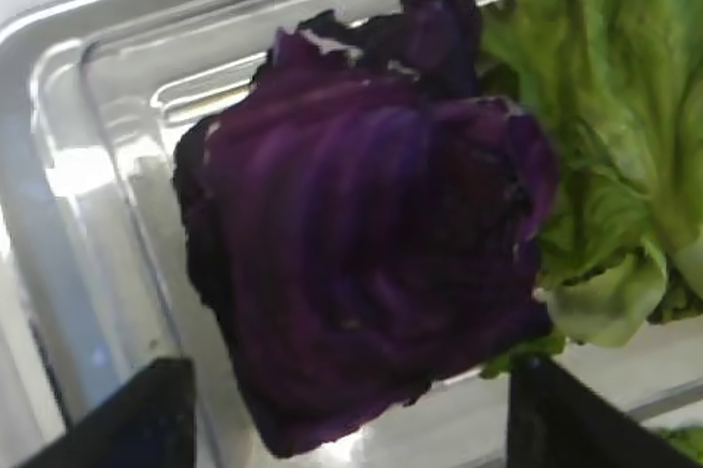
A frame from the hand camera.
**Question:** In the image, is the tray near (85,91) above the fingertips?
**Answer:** yes

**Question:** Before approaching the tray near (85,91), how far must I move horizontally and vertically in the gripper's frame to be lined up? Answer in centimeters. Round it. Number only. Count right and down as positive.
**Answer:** (-8, -3)

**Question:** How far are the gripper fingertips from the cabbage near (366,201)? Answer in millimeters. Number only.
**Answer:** 73

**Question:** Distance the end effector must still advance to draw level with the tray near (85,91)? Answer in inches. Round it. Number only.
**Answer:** 5

